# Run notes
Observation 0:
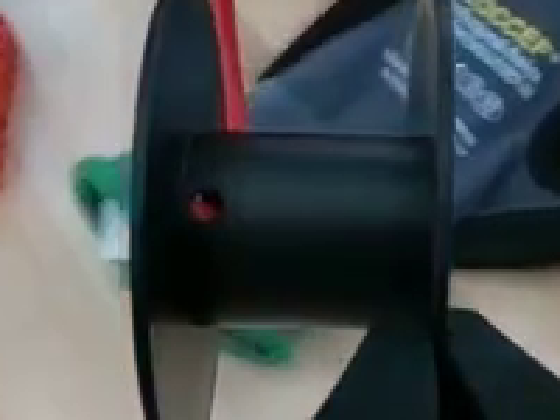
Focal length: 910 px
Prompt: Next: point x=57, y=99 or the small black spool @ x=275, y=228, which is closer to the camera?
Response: The small black spool @ x=275, y=228

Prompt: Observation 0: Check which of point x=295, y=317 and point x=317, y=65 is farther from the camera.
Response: Point x=317, y=65

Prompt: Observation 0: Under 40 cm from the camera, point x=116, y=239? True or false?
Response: True

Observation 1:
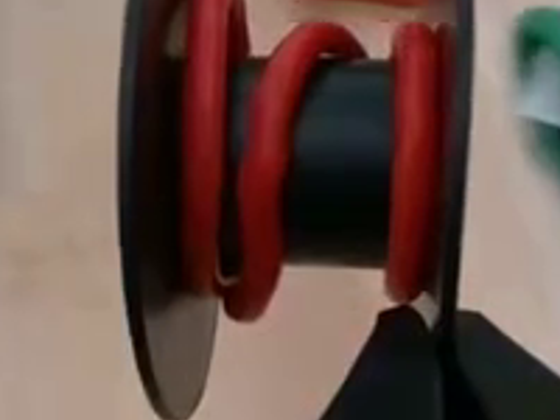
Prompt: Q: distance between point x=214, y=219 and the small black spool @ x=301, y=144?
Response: 1.4 cm

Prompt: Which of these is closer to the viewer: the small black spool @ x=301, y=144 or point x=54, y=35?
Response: The small black spool @ x=301, y=144

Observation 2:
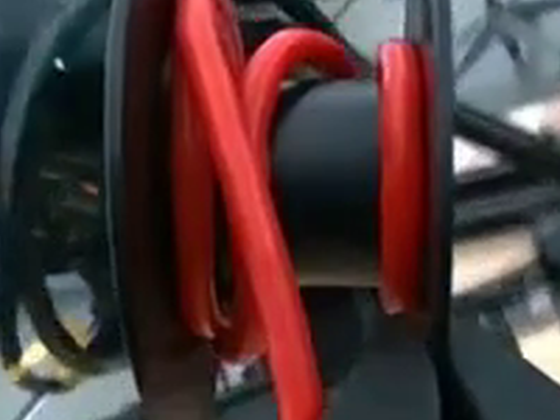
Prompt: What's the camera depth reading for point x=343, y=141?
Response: 11.4 cm

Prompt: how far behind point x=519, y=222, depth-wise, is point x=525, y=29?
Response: 229.8 cm

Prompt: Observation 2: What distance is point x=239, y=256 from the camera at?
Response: 11.1 cm

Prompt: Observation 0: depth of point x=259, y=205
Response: 11.8 cm

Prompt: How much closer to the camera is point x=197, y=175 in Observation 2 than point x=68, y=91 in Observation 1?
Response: 17.3 cm

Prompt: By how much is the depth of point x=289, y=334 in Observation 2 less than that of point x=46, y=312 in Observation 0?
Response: 15.5 cm

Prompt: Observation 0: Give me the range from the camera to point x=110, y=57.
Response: 31.0 cm

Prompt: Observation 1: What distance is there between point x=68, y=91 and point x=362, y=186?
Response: 19.5 cm

